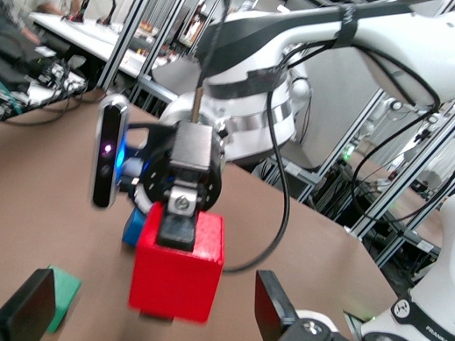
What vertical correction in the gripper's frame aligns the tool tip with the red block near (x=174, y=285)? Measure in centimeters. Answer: 7.4 down
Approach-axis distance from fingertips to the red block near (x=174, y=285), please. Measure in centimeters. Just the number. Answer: 13.7
